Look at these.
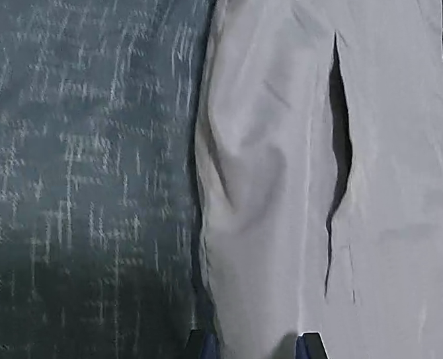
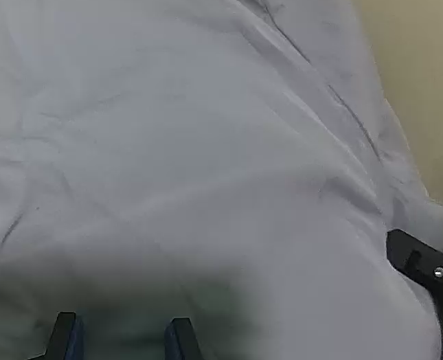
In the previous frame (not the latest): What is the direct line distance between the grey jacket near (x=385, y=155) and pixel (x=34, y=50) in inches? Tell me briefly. Around 7.1 in.
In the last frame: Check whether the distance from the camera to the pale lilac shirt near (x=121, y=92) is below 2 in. No.
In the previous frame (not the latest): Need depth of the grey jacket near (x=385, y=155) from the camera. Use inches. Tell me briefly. 8.2 in from the camera.
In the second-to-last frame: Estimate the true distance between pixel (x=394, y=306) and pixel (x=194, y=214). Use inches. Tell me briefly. Looks like 4.1 in.
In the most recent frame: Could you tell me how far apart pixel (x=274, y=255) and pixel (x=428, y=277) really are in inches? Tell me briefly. Around 4.1 in.
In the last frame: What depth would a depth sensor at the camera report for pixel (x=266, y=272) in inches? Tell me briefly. Approximately 5.3 in.
